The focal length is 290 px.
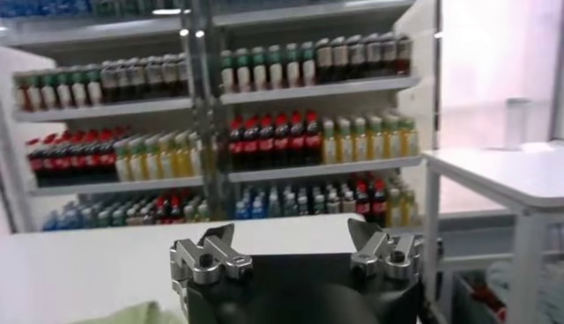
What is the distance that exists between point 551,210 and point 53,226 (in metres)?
1.921

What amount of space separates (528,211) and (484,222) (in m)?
1.513

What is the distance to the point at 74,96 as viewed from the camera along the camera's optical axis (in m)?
1.351

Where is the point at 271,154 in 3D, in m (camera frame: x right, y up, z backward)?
(-0.062, 0.050, -1.349)

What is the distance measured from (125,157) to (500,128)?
2.164m

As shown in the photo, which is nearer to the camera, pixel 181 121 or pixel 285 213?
pixel 285 213

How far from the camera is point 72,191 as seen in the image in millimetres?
1377

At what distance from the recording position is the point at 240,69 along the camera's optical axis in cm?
130.2

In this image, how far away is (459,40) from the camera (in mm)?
1709

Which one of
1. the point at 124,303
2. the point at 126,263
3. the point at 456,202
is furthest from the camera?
the point at 456,202

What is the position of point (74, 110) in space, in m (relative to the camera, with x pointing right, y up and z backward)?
(-0.965, 0.251, -1.325)

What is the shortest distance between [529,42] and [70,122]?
2727 mm

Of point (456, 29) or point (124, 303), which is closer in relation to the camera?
point (124, 303)

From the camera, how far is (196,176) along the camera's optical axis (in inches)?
53.70

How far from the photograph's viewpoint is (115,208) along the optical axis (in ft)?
4.915

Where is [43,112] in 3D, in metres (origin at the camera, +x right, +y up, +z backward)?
(-1.112, 0.244, -1.332)

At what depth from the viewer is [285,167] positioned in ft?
4.400

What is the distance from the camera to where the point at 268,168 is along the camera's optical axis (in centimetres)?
135.0

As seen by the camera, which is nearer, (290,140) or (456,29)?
(290,140)

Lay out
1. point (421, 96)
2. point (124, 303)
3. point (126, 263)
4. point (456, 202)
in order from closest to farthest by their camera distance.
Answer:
1. point (124, 303)
2. point (126, 263)
3. point (421, 96)
4. point (456, 202)

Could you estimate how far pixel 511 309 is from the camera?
2.257 ft

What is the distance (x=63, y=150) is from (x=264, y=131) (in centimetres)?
95.2

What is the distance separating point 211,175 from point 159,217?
1.211ft
